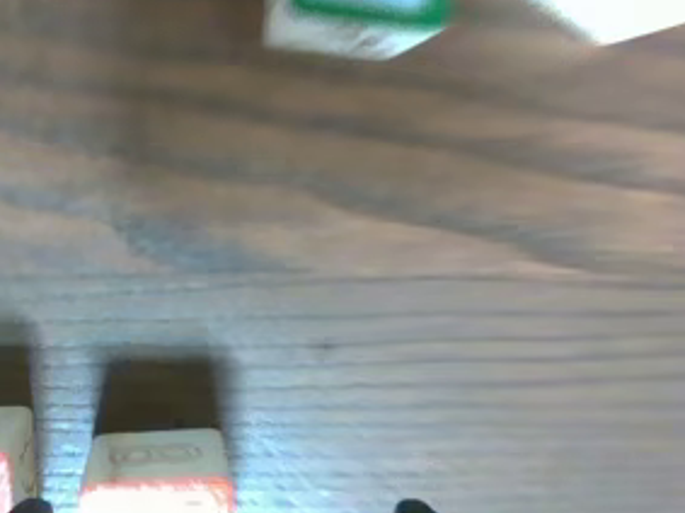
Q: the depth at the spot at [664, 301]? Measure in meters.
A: 0.20
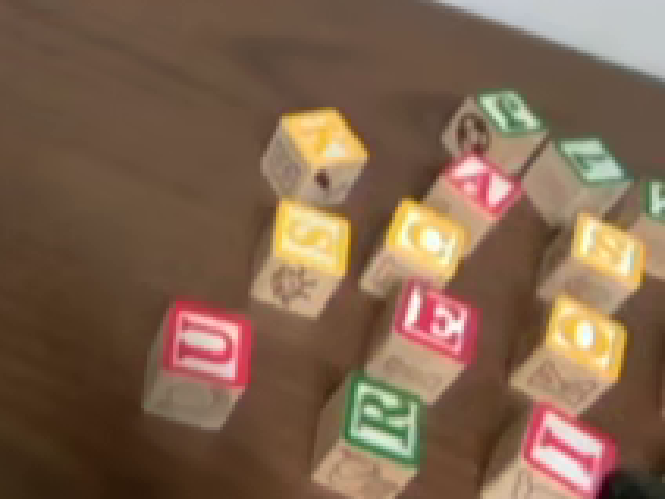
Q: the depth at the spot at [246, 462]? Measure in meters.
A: 0.37
